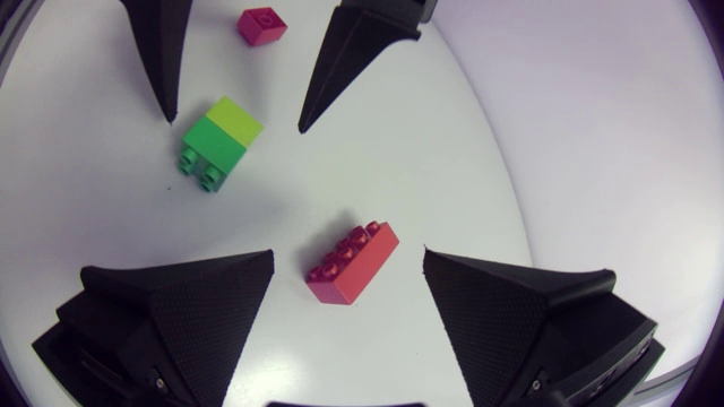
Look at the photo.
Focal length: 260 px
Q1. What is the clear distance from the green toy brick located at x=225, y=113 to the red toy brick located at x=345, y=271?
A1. approximately 7.8 centimetres

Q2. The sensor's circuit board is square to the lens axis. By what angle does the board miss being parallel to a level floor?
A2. approximately 45 degrees

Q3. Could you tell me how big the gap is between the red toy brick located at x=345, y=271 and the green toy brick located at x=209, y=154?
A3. approximately 7.2 centimetres

